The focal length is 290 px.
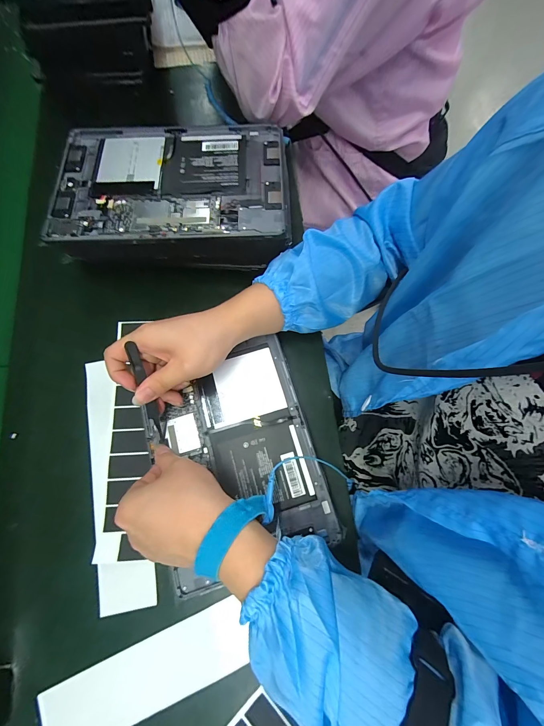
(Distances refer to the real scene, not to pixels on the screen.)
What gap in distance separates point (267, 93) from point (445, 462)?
1.566ft

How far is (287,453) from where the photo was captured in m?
0.30

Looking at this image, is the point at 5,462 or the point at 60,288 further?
the point at 60,288

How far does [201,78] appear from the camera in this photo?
1.527ft

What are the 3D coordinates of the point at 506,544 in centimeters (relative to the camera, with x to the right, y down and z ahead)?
(12.9, 9.9, 15.7)

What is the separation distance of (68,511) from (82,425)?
9.2 cm

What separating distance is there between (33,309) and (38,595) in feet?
1.04

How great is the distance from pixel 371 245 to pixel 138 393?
28.3 centimetres

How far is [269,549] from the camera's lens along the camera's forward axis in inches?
7.95

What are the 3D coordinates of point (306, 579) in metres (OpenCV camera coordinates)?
(0.022, 0.140, 0.187)

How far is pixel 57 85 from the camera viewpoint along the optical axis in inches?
17.69

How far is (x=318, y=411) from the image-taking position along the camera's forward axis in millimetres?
336

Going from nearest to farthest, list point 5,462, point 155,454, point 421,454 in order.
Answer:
point 421,454 < point 155,454 < point 5,462

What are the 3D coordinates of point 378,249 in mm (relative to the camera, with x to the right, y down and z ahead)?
(116, -123, 310)

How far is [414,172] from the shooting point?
591 millimetres

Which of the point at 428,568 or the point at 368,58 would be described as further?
the point at 368,58

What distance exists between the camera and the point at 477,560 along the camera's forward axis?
180 mm

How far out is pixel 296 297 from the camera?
0.30m

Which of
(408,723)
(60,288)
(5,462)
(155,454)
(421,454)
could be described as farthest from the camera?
(60,288)

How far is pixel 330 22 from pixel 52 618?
2.301 ft

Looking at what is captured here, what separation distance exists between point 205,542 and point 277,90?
50.8cm

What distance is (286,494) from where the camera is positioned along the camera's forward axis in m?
0.29
